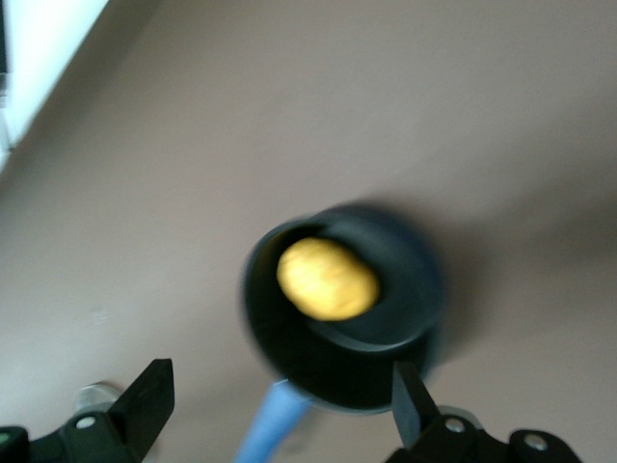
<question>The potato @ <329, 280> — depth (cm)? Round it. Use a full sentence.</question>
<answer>The distance from the camera to the potato @ <329, 280> comes out to 33 cm.</answer>
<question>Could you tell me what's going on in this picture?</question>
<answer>A blurry view past black gripper fingers shows a lumpy yellow object inside a dark pan with a blue handle on a plain pale surface.</answer>
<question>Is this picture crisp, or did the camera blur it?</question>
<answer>It's rather blurry.</answer>
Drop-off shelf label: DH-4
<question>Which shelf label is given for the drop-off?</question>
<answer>The drop-off shelf label is DH-4.</answer>
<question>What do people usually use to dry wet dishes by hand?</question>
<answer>A dish towel</answer>
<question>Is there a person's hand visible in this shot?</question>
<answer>No, there is no hand in view.</answer>
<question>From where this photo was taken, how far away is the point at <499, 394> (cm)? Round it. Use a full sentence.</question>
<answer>Seen from the camera, the point at <499, 394> lies at a depth of 34 cm.</answer>
